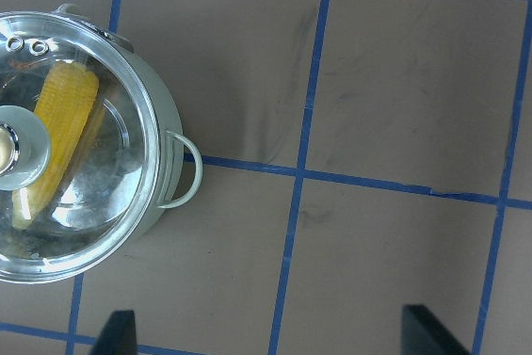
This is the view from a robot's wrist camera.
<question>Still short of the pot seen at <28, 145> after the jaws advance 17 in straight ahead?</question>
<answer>no</answer>
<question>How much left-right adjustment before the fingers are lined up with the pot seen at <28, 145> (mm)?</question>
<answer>It comes to 173 mm to the left.</answer>
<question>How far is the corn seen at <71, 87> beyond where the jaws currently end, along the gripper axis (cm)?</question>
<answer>27.6 cm from the fingertips.</answer>
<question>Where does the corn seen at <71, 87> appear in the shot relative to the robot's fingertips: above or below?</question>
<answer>In the shot, the corn seen at <71, 87> is above the robot's fingertips.</answer>
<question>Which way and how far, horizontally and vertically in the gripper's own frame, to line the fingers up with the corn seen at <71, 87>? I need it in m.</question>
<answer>The gripper should go 0.171 m to the left and 0.100 m up.</answer>
